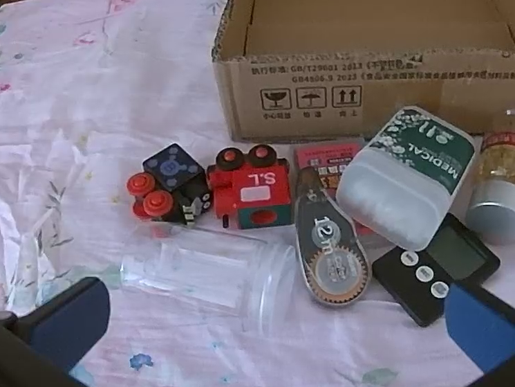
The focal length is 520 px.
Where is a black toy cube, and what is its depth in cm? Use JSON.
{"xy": [178, 174], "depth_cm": 33.3}
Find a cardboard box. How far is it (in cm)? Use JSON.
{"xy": [347, 21], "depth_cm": 45.9}
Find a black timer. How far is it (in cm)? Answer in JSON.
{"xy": [455, 259], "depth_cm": 30.0}
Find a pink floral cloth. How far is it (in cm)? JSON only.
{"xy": [9, 203], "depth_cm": 35.1}
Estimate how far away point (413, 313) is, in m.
0.278
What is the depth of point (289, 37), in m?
0.445
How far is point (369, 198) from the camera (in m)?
0.297
